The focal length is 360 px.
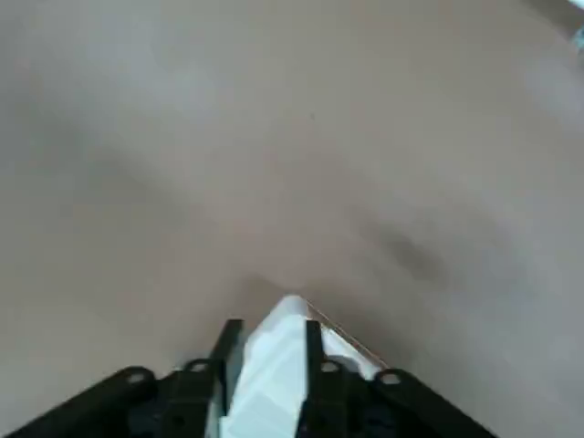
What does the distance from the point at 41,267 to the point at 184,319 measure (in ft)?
0.626

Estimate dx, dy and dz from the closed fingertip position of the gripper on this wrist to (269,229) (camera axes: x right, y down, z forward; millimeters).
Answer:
(-22, -44, 290)

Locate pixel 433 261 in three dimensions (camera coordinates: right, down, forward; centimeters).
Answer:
(18.1, 4.8, 45.5)

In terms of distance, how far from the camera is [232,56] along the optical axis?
42.4 centimetres

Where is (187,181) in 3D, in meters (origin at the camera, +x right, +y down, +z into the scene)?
(-0.131, -0.053, 0.437)

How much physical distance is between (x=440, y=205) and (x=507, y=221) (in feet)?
0.301

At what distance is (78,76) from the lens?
0.421 meters

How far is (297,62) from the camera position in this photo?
0.426 meters

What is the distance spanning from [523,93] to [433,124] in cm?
11.8

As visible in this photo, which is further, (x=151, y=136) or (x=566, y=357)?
(x=566, y=357)

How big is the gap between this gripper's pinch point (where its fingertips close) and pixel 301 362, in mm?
182

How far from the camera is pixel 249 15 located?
0.420 m

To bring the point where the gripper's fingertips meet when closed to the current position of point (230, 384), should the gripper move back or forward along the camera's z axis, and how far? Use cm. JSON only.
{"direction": "back", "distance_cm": 3.0}

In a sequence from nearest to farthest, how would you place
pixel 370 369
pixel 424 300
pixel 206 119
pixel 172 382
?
pixel 172 382, pixel 370 369, pixel 206 119, pixel 424 300

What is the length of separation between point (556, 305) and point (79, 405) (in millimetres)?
553

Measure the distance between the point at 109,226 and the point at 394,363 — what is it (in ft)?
1.338

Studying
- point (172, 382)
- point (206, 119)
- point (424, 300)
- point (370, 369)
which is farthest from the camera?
point (424, 300)

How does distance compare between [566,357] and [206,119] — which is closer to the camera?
[206,119]

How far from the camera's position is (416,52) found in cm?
42.9

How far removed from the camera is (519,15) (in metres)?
0.427

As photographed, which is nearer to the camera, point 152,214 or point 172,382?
point 172,382

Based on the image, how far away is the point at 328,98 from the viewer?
16.99 inches

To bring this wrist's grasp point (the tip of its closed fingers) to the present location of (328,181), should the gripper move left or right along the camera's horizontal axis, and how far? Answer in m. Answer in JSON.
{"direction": "right", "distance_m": 0.051}

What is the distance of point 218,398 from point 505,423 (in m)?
0.531

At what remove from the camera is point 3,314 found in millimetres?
446

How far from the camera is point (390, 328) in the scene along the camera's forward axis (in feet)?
1.517

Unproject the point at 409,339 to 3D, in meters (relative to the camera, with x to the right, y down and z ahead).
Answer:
(0.152, 0.153, 0.465)
